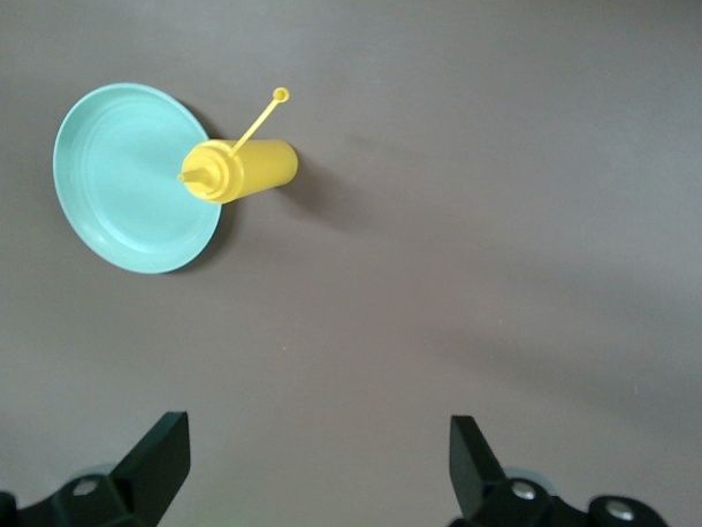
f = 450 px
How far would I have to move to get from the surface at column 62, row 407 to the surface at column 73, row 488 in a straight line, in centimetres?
Around 62.1cm, point to point.
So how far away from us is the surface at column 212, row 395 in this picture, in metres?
Roughly 0.556m from the viewpoint.
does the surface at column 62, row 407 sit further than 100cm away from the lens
No
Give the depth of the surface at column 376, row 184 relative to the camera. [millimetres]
447mm.
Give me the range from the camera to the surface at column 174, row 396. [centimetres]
56.8cm or so.
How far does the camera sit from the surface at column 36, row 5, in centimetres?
Approximately 46.5cm.
